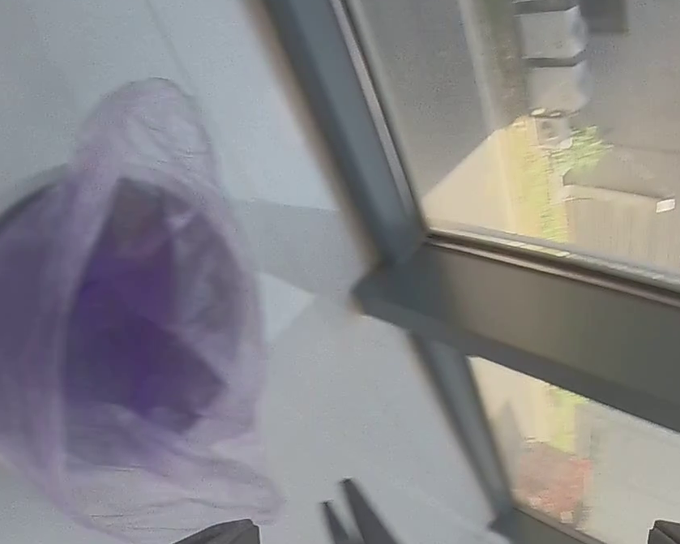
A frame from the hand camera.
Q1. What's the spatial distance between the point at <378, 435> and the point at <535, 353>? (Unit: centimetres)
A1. I'd say 48.0 centimetres.

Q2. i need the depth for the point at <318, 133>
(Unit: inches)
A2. I'd estimate 23.6 inches.

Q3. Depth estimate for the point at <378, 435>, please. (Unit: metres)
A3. 0.827 metres from the camera.

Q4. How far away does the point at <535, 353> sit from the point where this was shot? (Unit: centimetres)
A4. The depth is 44.3 centimetres.

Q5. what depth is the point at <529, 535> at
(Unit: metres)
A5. Estimated at 1.300 metres.

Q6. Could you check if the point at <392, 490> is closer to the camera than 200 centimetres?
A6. Yep

